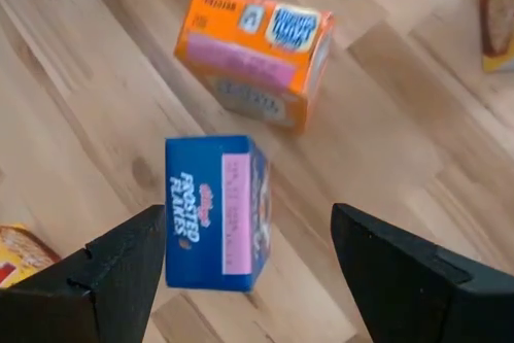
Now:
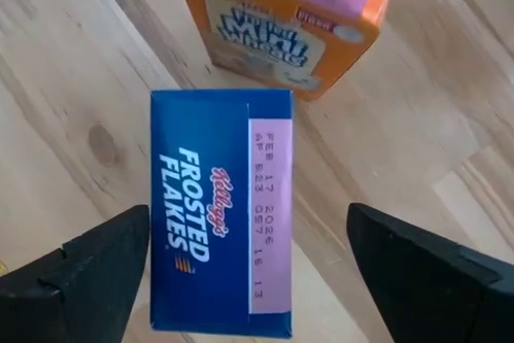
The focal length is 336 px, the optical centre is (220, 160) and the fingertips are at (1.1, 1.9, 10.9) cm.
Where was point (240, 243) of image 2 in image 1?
[217, 230]
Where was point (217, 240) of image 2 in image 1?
[204, 228]
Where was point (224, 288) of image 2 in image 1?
[208, 258]
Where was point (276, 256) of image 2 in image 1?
[240, 238]
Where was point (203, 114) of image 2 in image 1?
[195, 152]
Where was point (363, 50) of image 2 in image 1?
[305, 105]
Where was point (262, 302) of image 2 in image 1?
[231, 267]
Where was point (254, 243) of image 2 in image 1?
[226, 230]
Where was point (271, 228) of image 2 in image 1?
[236, 220]
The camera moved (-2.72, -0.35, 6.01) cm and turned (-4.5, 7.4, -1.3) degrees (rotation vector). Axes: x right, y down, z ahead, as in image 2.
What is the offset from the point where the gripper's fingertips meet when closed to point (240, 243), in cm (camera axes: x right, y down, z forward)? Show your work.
Match in image 1: (217, 230)
Lens distortion: small
Without the rotation = (217, 230) rotated by (4.5, -7.4, 1.3) degrees = (172, 203)
Shift in x = 172 − 240 = -68 px
Pixels from centre = 172 − 220 = -48 px
Depth = (focal length × move right − pixels from centre × move ahead) / shift = (336 × (-2.72) − (-48) × 6.01) / (-68) = (-913.92 − (-288.48)) / (-68) = -625.44 / (-68) = 9.2 cm
Right of the camera = (x − centre x) × depth / focal length = (240 − 220) × 9.2 / 336 = 0.5 cm
Down from the camera = (y − centre y) × depth / focal length = (243 − 160) × 9.2 / 336 = 2.3 cm
Offset = (right, down, depth) − fingertips = (0.5, 2.3, 9.2) − (1.1, 1.9, 10.9) = (-0.6, 0.4, -1.7) cm
Would the fingertips close on that exact spot? yes
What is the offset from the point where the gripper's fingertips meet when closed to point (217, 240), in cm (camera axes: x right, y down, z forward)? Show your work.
Match in image 1: (204, 228)
Lens distortion: small
Without the rotation = (204, 228) rotated by (4.5, -7.4, 1.3) degrees = (159, 201)
Shift in x = 159 − 217 = -58 px
Pixels from centre = 159 − 220 = -61 px
Depth = (focal length × move right − pixels from centre × move ahead) / shift = (336 × (-2.72) − (-61) × 6.01) / (-58) = (-913.92 − (-366.61)) / (-58) = -547.31 / (-58) = 9.4 cm
Right of the camera = (x − centre x) × depth / focal length = (217 − 220) × 9.4 / 336 = -0.1 cm
Down from the camera = (y − centre y) × depth / focal length = (240 − 160) × 9.4 / 336 = 2.2 cm
Offset = (right, down, depth) − fingertips = (-0.1, 2.2, 9.4) − (1.1, 1.9, 10.9) = (-1.2, 0.3, -1.5) cm
Would the fingertips close on that exact spot? yes
